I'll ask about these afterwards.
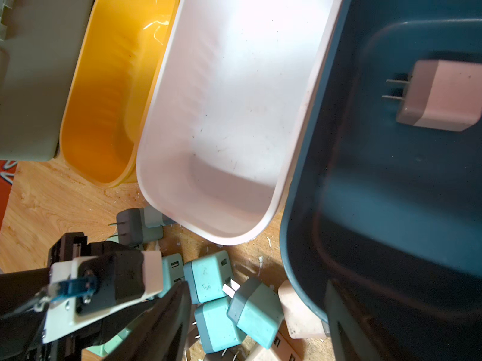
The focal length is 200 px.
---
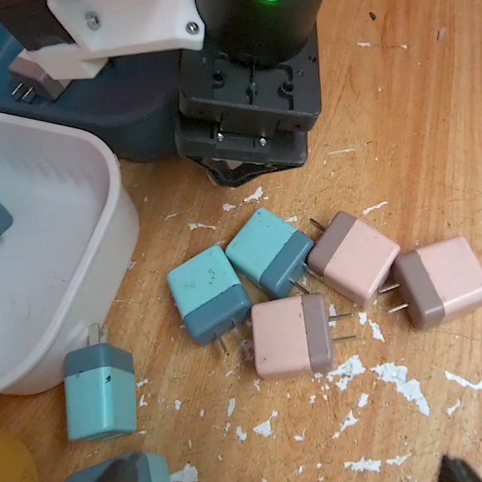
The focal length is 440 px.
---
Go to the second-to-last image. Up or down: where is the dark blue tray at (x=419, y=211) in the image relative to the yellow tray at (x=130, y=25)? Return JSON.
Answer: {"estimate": "down"}
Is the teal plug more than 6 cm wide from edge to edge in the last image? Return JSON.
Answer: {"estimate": false}
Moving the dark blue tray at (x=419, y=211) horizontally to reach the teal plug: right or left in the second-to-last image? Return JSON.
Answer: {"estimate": "left"}
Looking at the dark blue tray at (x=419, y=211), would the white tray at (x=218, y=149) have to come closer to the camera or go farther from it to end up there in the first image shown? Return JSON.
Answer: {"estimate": "closer"}
